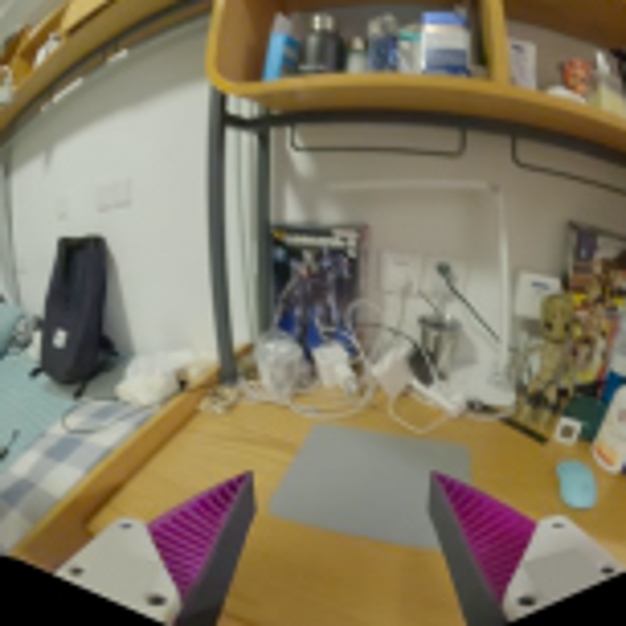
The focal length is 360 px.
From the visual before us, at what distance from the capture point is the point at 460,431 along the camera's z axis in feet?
1.828

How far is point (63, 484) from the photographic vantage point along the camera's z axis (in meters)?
0.472

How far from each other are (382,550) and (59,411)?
37.13 inches

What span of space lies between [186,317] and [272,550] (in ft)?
2.471

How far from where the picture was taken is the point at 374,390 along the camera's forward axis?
689 millimetres

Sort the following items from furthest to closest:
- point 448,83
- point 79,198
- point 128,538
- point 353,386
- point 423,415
1. point 79,198
2. point 353,386
3. point 423,415
4. point 448,83
5. point 128,538

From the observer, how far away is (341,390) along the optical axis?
2.267ft

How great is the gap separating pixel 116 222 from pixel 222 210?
0.600 m

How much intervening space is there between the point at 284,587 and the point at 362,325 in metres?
0.556

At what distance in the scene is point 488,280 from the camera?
2.205 feet

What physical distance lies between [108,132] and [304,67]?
791mm

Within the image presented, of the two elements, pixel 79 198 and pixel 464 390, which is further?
pixel 79 198

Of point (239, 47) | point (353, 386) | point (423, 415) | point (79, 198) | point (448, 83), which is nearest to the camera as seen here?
point (448, 83)

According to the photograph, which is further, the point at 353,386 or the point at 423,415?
the point at 353,386

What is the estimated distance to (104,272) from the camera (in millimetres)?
1006

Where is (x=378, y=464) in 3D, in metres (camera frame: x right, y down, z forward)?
(0.097, 0.226, 0.497)

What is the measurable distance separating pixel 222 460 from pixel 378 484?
0.788ft

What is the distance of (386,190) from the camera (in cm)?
69.0

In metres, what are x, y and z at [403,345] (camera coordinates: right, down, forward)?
(0.166, 0.059, 0.648)

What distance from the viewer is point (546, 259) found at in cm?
61.3

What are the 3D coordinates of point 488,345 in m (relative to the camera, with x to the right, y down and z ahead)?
(0.384, 0.067, 0.715)

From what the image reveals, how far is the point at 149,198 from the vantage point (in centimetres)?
89.5

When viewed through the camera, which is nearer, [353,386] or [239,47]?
[239,47]
